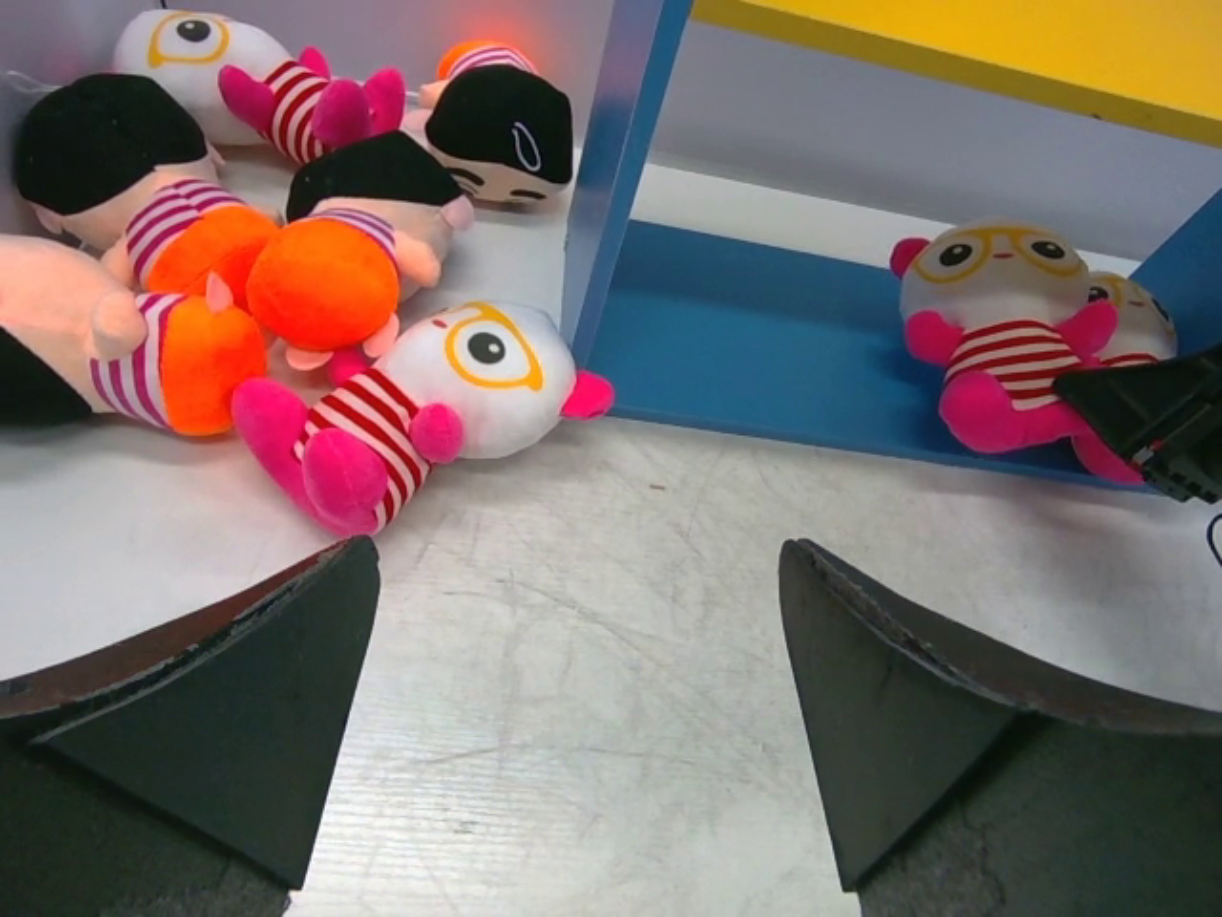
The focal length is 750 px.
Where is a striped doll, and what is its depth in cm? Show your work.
Pixel: (308, 113)
Edge pixels: (242, 119), (402, 85)
Span in pixels = √((402 - 242)² + (119 - 85)²) = 164 px
True span ≈ 11.9 cm
Distance from the camera = focal length · true span / span in pixels = 750 · 11.9 / 164 = 54.4 cm
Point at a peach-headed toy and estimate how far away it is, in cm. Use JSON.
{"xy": [90, 348], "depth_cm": 37.1}
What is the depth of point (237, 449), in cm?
44.0
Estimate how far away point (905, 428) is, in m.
0.554
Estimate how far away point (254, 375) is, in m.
0.414
